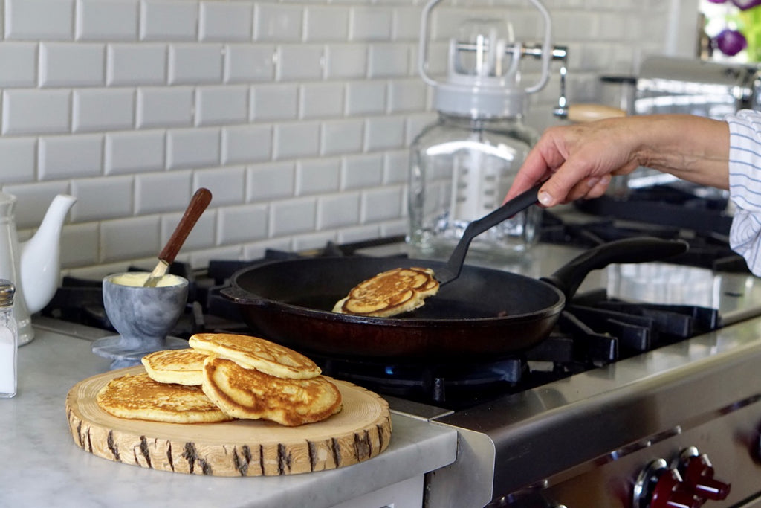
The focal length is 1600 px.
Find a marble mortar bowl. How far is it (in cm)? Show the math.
Position in the image: (143, 309)
Edges: (103, 306), (183, 310)
Size in pixels = sqrt((183 - 103)^2 + (310 - 306)^2) = 80 px
Physical size ≈ 7.0 cm
Distance = focal length * physical size / size in pixels = 1600 * 7.0 / 80 = 140.0 cm
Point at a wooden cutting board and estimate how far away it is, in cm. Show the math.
Position in the image: (230, 436)
Edges: (70, 430), (388, 441)
Size in pixels = sqrt((388 - 70)^2 + (441 - 430)^2) = 318 px
Physical size ≈ 23.6 cm
Distance = focal length * physical size / size in pixels = 1600 * 23.6 / 318 = 118.7 cm
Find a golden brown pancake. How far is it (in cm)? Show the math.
Position in the image: (268, 394)
Edges: (203, 381), (340, 408)
Size in pixels = sqrt((340 - 203)^2 + (408 - 381)^2) = 140 px
Physical size ≈ 10.6 cm
Distance = focal length * physical size / size in pixels = 1600 * 10.6 / 140 = 121.1 cm
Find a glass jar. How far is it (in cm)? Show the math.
Position in the image: (468, 184)
Edges: (447, 254), (480, 118)
Size in pixels = sqrt((480 - 447)^2 + (254 - 118)^2) = 140 px
Physical size ≈ 17.9 cm
Distance = focal length * physical size / size in pixels = 1600 * 17.9 / 140 = 204.6 cm
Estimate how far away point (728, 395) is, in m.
1.60
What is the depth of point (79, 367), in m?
1.41
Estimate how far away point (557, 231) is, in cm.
218.7
